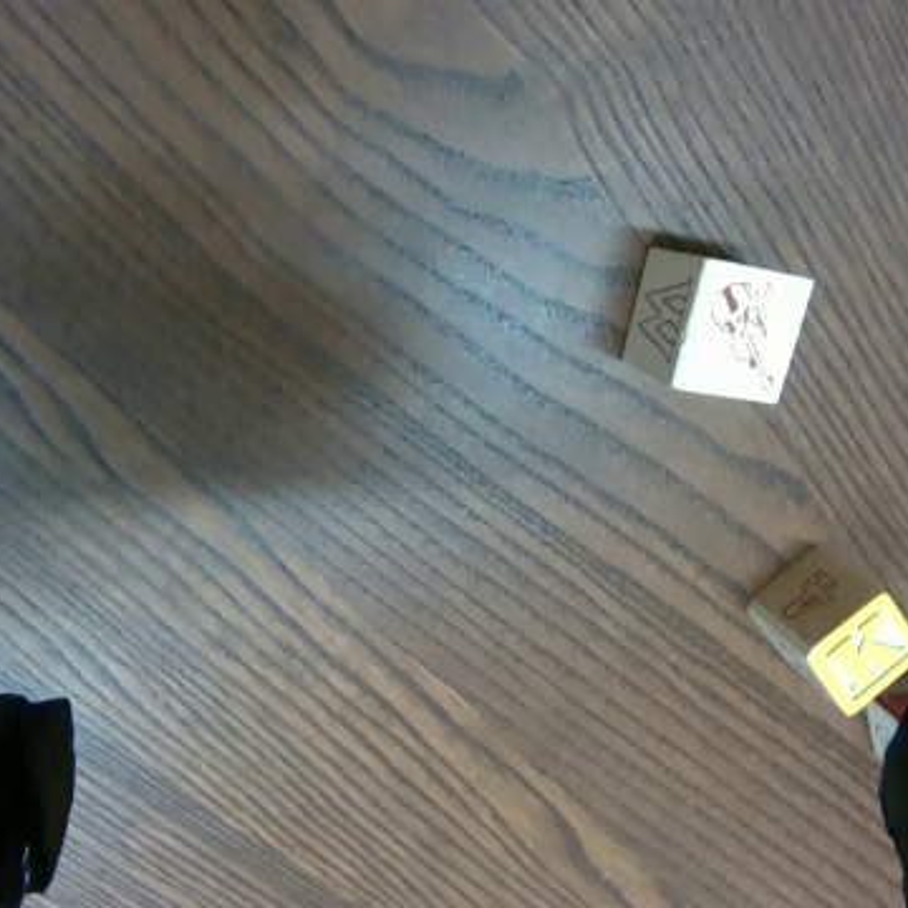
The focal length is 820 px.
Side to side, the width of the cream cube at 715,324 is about 3.9 cm.
